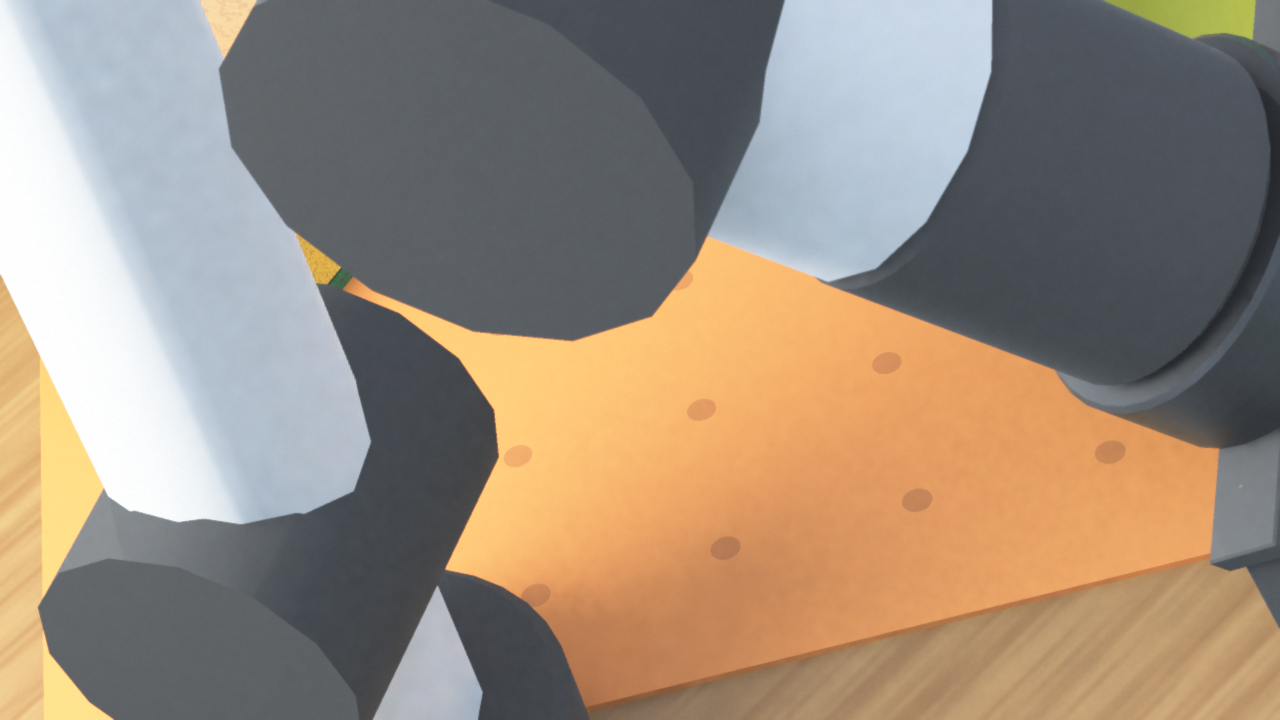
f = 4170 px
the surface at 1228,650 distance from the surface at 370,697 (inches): 9.1
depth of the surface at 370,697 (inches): 39.3
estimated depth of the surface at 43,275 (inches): 36.5
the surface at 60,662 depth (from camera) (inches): 40.3
